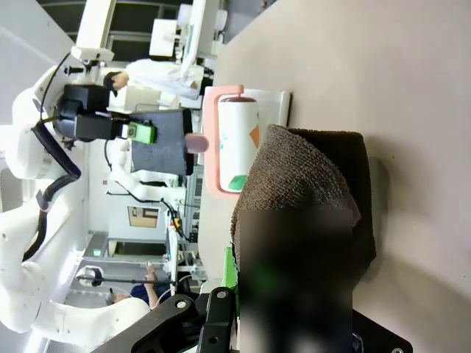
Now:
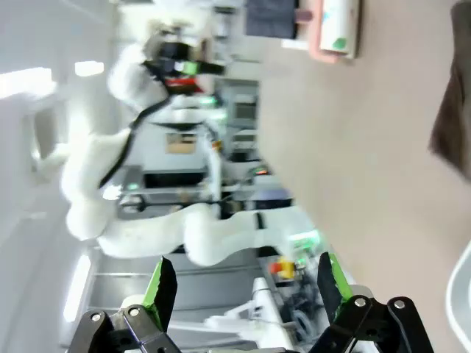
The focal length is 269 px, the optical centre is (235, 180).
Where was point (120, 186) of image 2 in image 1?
[83, 251]
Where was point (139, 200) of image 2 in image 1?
[94, 274]
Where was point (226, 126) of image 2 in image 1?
[184, 206]
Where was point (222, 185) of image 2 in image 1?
[178, 265]
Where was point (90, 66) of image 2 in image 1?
hidden
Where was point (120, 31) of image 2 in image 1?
hidden
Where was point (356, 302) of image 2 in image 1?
on the gripper
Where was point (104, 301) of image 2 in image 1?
out of view
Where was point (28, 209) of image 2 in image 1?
out of view
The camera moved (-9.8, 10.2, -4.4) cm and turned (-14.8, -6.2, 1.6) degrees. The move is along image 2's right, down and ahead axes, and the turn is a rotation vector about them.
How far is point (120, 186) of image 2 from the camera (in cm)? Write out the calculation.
Match in image 1: (83, 251)
Lens distortion: too large to triangulate
Depth ≈ 525.0 cm
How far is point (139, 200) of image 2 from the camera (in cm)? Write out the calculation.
Match in image 1: (94, 274)
Lens distortion: too large to triangulate
Depth ≈ 223.8 cm
